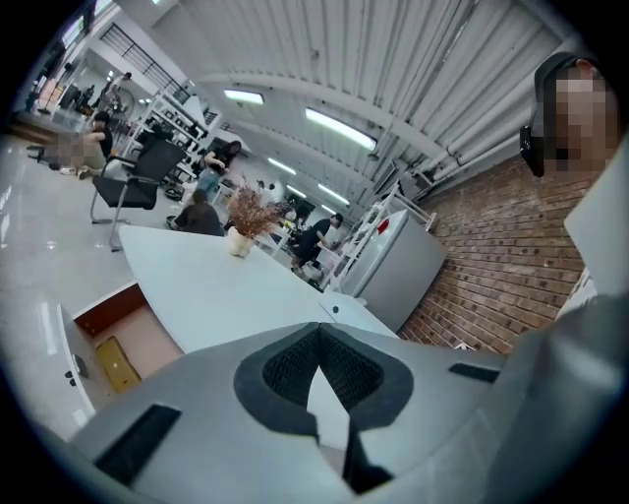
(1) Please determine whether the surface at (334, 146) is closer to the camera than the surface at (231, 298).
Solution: Nope.
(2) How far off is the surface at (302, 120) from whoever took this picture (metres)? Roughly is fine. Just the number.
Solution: 2.7
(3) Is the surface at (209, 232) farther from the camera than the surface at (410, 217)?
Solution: Yep.
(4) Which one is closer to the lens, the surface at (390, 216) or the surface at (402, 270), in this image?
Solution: surface at (402, 270)
